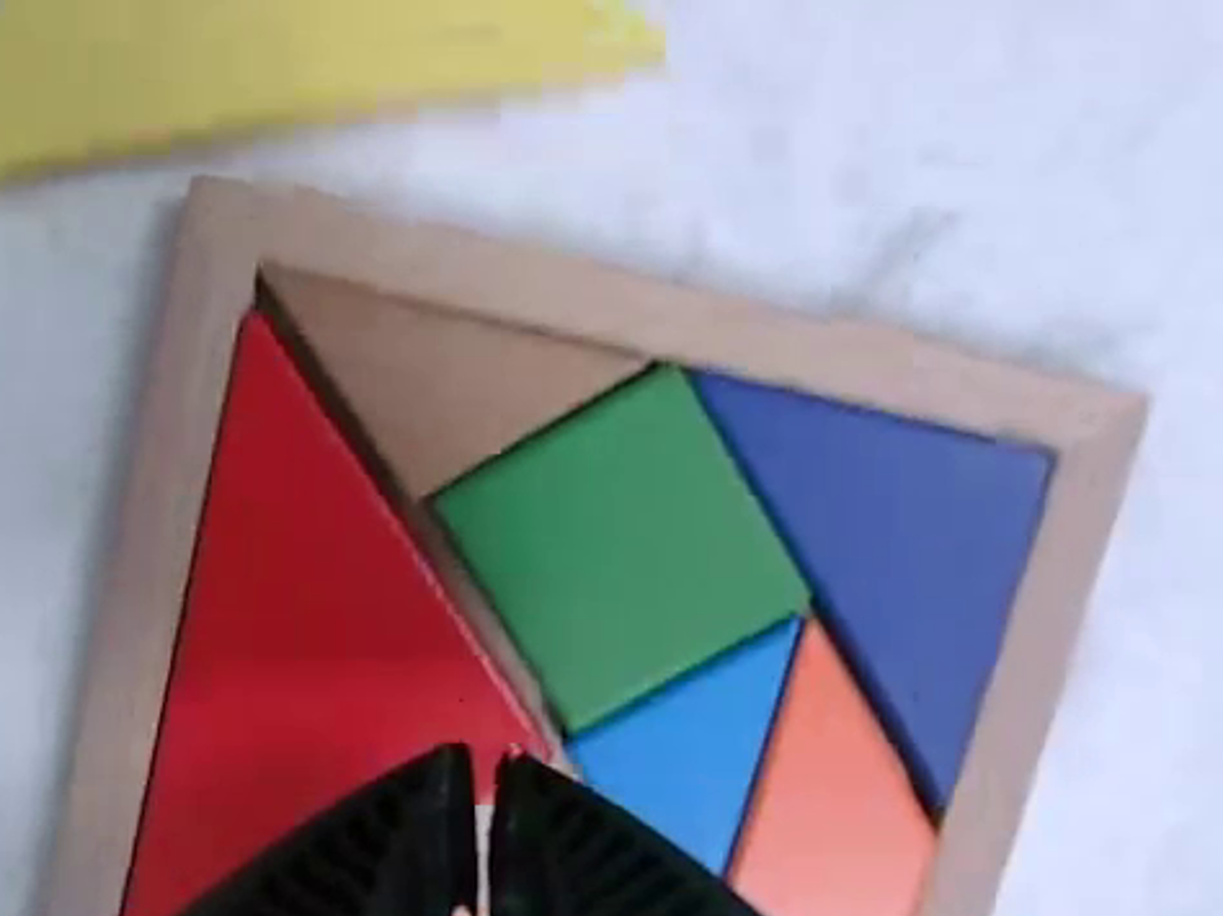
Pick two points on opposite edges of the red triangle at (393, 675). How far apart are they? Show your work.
True span ≈ 4.4 cm
Edges: (178, 632), (517, 700)
Span in the image = √((517 - 178)² + (700 - 632)²) = 346 px
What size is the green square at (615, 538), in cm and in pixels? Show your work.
True span ≈ 3.4 cm
Edges: (549, 425), (690, 666)
Span in the image = √((690 - 549)² + (666 - 425)²) = 279 px
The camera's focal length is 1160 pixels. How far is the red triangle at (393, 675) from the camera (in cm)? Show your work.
Distance from the camera = focal length · true span / span in the image = 1160 · 4.4 / 346 = 14.8 cm
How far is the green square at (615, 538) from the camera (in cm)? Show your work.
Distance from the camera = focal length · true span / span in the image = 1160 · 3.4 / 279 = 14.1 cm
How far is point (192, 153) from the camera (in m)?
0.145
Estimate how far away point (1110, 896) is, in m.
0.159
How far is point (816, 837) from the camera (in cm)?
14.7
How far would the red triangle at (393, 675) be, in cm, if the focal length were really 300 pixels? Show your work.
Distance from the camera = focal length · true span / span in the image = 300 · 4.4 / 346 = 3.8 cm
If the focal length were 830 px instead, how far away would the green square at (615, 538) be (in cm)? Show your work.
Distance from the camera = focal length · true span / span in the image = 830 · 3.4 / 279 = 10.1 cm
